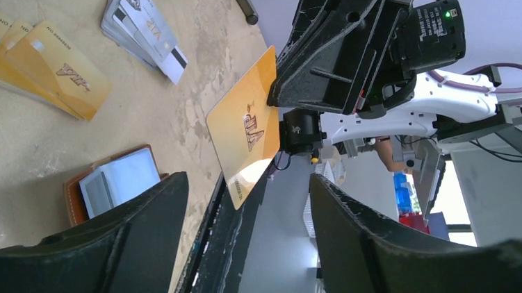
3D dist the gold card located at (245, 133) to the silvery white cards located at (143, 27): 296 mm
the silvery white cards size along longest axis: 116 mm
deeper object, the gold card vs the silvery white cards: the silvery white cards
